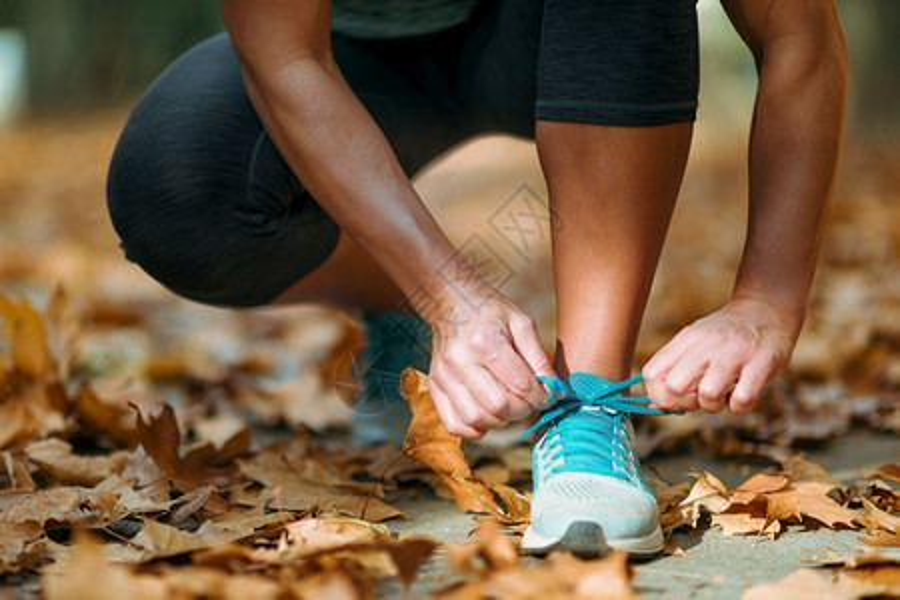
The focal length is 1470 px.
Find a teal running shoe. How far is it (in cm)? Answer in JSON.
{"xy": [591, 473], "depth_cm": 104.7}
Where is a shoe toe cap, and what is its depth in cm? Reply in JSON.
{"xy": [595, 507], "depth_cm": 101.4}
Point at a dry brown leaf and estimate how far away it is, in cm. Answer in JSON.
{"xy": [307, 485], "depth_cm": 120.9}
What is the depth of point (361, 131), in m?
1.09
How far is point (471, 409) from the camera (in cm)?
103.1
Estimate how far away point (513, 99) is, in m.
1.38
